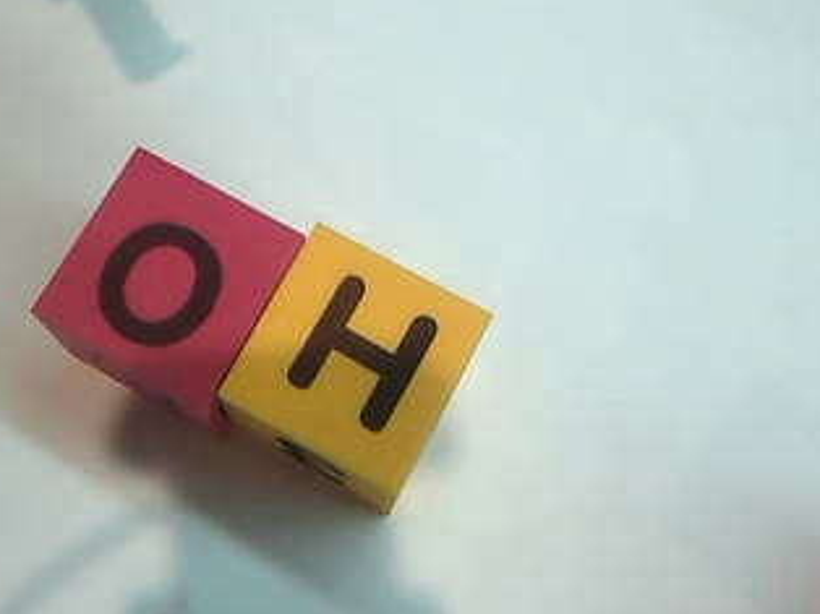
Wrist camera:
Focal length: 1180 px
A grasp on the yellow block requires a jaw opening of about 4.9 centimeters.
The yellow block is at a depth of 28.7 centimeters.
